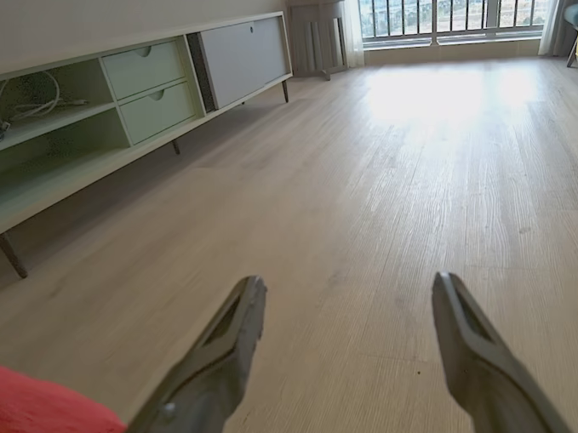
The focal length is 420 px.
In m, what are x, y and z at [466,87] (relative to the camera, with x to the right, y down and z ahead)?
(1.034, -0.755, 2.340)

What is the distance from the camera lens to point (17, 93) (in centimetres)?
143.6

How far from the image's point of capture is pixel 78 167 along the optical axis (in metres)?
1.430

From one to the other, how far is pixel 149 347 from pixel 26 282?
0.548 meters

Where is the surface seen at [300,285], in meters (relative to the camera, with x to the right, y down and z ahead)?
(0.027, 0.157, 0.962)

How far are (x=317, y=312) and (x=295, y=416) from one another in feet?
0.791

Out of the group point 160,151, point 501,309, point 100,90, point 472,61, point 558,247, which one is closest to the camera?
point 501,309

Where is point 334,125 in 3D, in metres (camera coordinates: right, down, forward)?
(0.224, -0.447, 2.059)

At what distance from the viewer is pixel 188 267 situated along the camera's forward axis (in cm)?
111.9

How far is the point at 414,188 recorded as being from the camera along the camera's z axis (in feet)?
4.279

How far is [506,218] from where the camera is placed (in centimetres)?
104.8

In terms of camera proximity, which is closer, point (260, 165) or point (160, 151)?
point (260, 165)

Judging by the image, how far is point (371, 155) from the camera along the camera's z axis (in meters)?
1.615

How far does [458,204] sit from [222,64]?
1282 mm

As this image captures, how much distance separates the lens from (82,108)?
142.7 cm

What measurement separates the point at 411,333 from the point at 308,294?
251 millimetres

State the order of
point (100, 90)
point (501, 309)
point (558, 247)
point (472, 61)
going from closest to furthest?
point (501, 309) < point (558, 247) < point (100, 90) < point (472, 61)

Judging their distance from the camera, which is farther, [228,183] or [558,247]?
[228,183]

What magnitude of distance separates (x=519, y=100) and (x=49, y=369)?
212.3 cm

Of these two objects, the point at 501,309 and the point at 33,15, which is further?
the point at 33,15

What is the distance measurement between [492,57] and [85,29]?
269.5cm

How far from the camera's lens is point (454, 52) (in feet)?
10.259

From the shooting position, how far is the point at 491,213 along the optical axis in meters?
1.087
